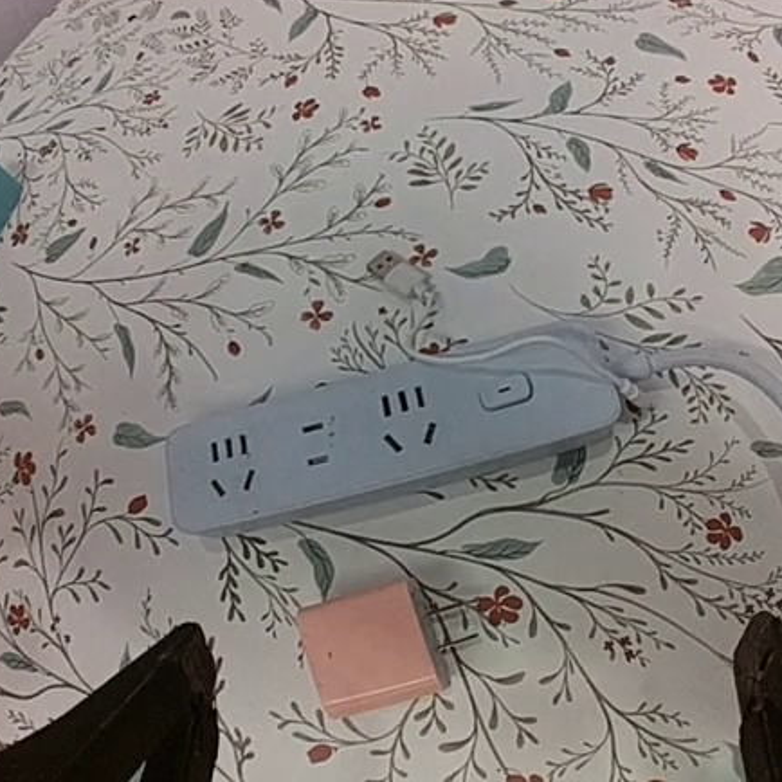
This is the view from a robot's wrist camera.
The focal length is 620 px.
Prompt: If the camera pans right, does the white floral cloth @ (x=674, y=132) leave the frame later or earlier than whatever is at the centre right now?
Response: Later.

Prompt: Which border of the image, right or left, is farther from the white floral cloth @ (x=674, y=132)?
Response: Left.

